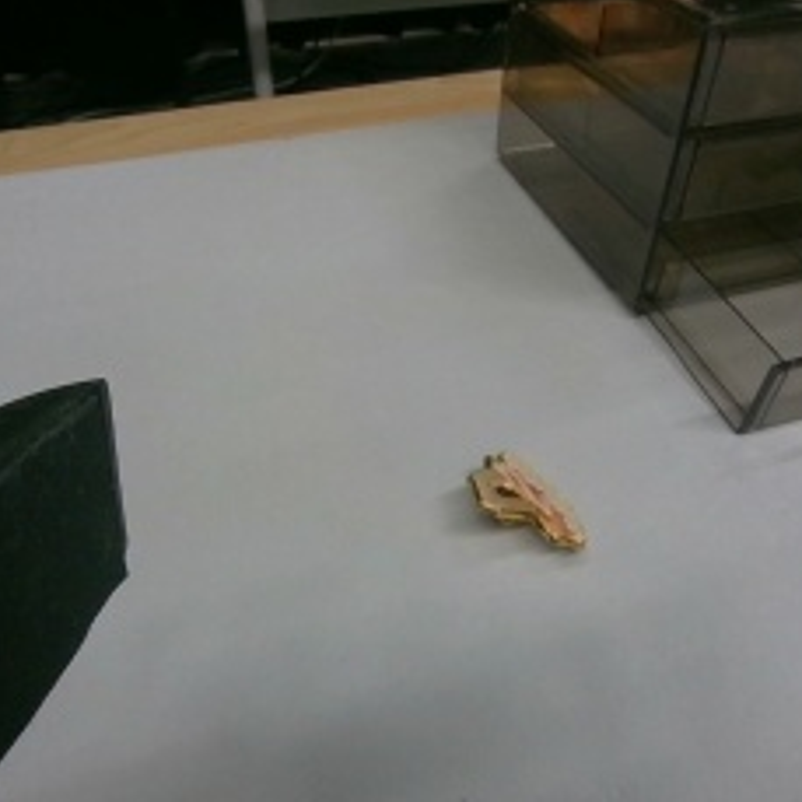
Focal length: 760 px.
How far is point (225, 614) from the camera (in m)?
0.20
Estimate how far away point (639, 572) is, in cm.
20.6
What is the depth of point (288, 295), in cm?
29.2
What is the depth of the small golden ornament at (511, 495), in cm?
21.1
